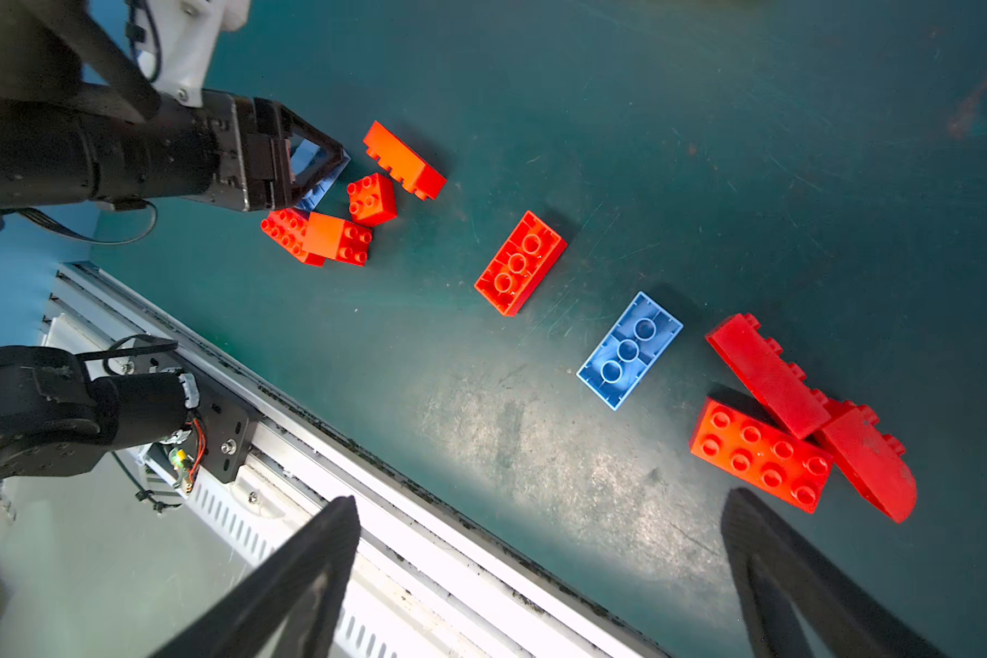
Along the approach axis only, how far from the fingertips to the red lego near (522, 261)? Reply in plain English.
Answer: 0.190 m from the fingertips.
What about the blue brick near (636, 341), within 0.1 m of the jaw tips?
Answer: nope
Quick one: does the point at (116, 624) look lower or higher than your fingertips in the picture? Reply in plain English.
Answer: In the picture, the point at (116, 624) appears lower than the fingertips.
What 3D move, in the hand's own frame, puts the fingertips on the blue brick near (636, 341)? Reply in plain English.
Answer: It's 0.074 m right, 0.037 m down and 0.140 m forward in the gripper's frame.
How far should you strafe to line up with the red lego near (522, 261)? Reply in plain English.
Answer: 0.002 m right, more or less.
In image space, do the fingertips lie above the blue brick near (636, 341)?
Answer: Nope.
